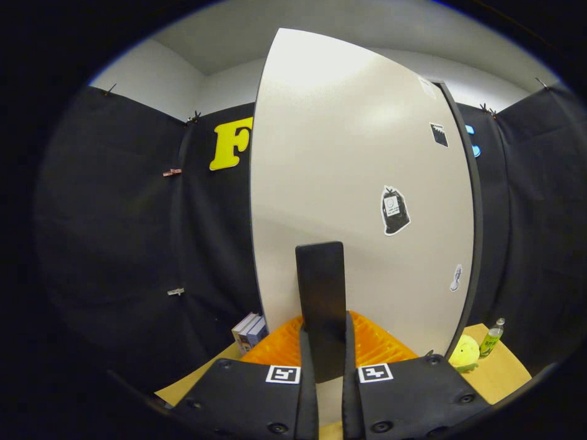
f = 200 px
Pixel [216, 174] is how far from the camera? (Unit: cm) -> 90
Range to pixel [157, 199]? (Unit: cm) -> 81
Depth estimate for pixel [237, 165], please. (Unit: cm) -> 88
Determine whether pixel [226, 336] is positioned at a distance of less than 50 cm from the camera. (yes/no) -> No
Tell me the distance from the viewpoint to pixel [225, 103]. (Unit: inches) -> 38
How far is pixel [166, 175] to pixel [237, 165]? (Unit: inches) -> 15
